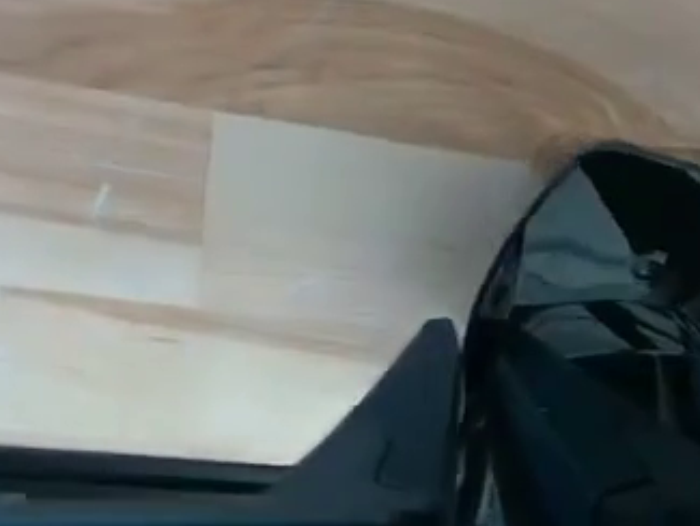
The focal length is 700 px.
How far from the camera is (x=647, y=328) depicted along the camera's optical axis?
12.8 centimetres

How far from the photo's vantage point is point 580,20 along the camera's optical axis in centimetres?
9.7

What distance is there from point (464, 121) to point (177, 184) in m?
0.049

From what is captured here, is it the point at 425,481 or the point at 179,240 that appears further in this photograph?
the point at 179,240

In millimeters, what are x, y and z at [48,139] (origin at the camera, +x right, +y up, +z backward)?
(-47, 20, -114)

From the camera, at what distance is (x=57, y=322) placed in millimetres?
145

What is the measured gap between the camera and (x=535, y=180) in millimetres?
117

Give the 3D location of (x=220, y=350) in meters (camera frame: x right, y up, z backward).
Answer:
(-0.026, -0.018, -0.150)

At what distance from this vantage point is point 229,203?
12.3 cm

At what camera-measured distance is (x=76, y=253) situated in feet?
0.432

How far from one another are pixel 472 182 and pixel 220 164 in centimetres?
4.2

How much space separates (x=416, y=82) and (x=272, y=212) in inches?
1.38

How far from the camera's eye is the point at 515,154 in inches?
4.48

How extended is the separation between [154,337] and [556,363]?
90mm

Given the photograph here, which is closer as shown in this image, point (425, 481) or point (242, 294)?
point (425, 481)

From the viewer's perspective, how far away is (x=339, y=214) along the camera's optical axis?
12.4 centimetres

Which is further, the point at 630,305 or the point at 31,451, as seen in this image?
the point at 31,451

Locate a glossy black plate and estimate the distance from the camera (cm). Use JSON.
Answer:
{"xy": [681, 287], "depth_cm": 12.4}
